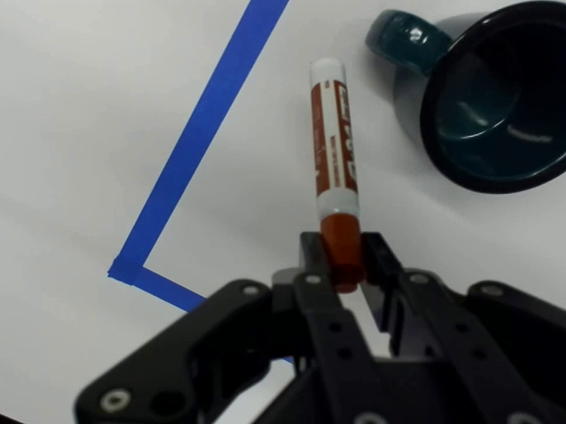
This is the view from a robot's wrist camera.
When you look at this photo, can you tell me which of the two, the spot at (216,400) or the spot at (447,146), is positioned farther away from the camera that took it?
spot at (447,146)
quick check: the cup or the spot at (181,210) closer to cam?
cup
The spot at (270,255) or the spot at (210,83), which one's closer?
spot at (210,83)
